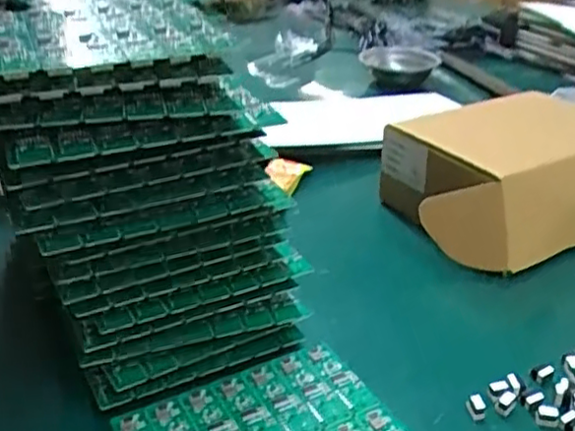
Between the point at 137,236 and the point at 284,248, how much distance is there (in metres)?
0.114

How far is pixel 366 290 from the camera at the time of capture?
569 millimetres

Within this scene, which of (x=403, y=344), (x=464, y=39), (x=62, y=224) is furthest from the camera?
(x=464, y=39)

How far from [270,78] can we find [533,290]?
66.3cm

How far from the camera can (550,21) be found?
45.09 inches

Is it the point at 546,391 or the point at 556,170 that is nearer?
the point at 546,391

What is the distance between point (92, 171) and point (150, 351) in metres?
0.139

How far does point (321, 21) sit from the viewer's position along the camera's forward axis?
149.4 centimetres

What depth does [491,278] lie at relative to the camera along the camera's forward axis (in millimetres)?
586

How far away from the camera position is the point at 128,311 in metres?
0.417

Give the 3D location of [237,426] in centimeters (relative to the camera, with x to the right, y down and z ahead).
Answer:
(-3.0, 12.6, 39.6)

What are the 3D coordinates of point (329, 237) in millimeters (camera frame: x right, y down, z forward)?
(40, 21, 630)

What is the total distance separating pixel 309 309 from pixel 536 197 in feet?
0.751

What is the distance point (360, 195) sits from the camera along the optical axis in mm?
727

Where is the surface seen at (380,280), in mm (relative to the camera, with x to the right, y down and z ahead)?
(82, 58, 586)

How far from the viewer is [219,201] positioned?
16.09 inches

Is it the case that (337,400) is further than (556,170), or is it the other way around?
(556,170)

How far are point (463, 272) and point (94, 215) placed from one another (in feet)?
1.144

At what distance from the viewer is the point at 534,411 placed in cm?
43.3

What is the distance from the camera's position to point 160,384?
0.437m

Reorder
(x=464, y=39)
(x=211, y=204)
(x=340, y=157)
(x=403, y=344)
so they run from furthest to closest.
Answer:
1. (x=464, y=39)
2. (x=340, y=157)
3. (x=403, y=344)
4. (x=211, y=204)

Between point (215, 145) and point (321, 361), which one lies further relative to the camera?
point (321, 361)

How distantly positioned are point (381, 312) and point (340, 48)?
94.4 cm
